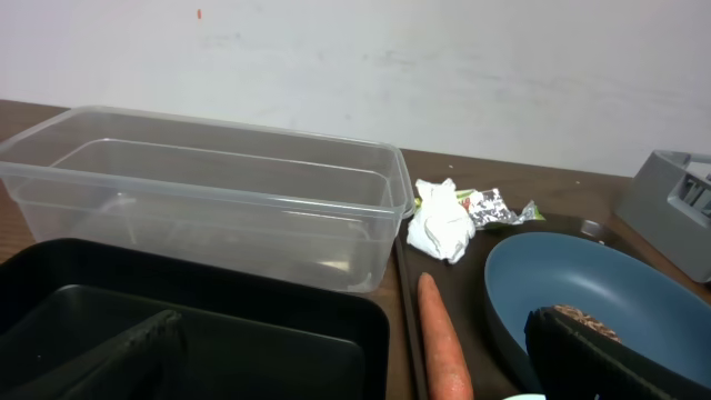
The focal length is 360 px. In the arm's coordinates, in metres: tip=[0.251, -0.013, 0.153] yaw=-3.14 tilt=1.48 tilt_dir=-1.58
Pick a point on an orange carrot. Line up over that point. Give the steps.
Orange carrot: pixel (448, 372)
Going straight down, the gripper lands: below the picture
Offset right in the picture ~ 0.083 m
Offset up in the picture ~ 0.082 m
Picture right, in the arm's axes = (cos(yaw), sin(yaw)) = (cos(-3.14), sin(-3.14)) = (-1.000, -0.002)
Picture up, in the arm's axes = (-sin(yaw), cos(yaw)) = (0.002, -1.000)
Move = offset right * picture right + offset up * picture up = 0.083 * (-1.000, -0.002) + 0.082 * (0.002, -1.000) = (-0.083, -0.082) m
Goal = tip + move = (0.251, -0.013) + (-0.083, -0.082) = (0.168, -0.095) m
Distance to move = sqrt((-0.083)**2 + (-0.082)**2) = 0.117 m
Lined up before moving (within 0.02 m)? 0.117 >= 0.02, so no
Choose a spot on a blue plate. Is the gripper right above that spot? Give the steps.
Blue plate: pixel (549, 268)
Going straight down, the gripper lands: below the picture
Offset right in the picture ~ 0.216 m
Offset up in the picture ~ 0.211 m
Picture right, in the arm's axes = (cos(yaw), sin(yaw)) = (cos(-3.14), sin(-3.14)) = (-1.000, -0.002)
Picture up, in the arm's axes = (-sin(yaw), cos(yaw)) = (0.002, -1.000)
Move = offset right * picture right + offset up * picture up = 0.216 * (-1.000, -0.002) + 0.211 * (0.002, -1.000) = (-0.216, -0.211) m
Goal = tip + move = (0.251, -0.013) + (-0.216, -0.211) = (0.035, -0.224) m
Distance to move = sqrt((-0.216)**2 + (-0.211)**2) = 0.302 m
Lined up (within 0.02 m)? 0.302 >= 0.02, so no
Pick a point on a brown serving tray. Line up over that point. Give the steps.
Brown serving tray: pixel (460, 277)
Going straight down, the gripper lands: below the picture
Offset right in the picture ~ 0.129 m
Offset up in the picture ~ 0.208 m
Picture right, in the arm's axes = (cos(yaw), sin(yaw)) = (cos(-3.14), sin(-3.14)) = (-1.000, -0.002)
Picture up, in the arm's axes = (-sin(yaw), cos(yaw)) = (0.002, -1.000)
Move = offset right * picture right + offset up * picture up = 0.129 * (-1.000, -0.002) + 0.208 * (0.002, -1.000) = (-0.129, -0.208) m
Goal = tip + move = (0.251, -0.013) + (-0.129, -0.208) = (0.122, -0.221) m
Distance to move = sqrt((-0.129)**2 + (-0.208)**2) = 0.245 m
Lined up before moving (within 0.02 m)? 0.245 >= 0.02, so no
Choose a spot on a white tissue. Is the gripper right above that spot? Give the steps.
White tissue: pixel (440, 229)
Going straight down, the gripper lands: below the picture
Offset right in the picture ~ 0.110 m
Offset up in the picture ~ 0.252 m
Picture right, in the arm's axes = (cos(yaw), sin(yaw)) = (cos(-3.14), sin(-3.14)) = (-1.000, -0.002)
Picture up, in the arm's axes = (-sin(yaw), cos(yaw)) = (0.002, -1.000)
Move = offset right * picture right + offset up * picture up = 0.110 * (-1.000, -0.002) + 0.252 * (0.002, -1.000) = (-0.109, -0.252) m
Goal = tip + move = (0.251, -0.013) + (-0.109, -0.252) = (0.142, -0.265) m
Distance to move = sqrt((-0.109)**2 + (-0.252)**2) = 0.275 m
Lined up (within 0.02 m)? 0.275 >= 0.02, so no
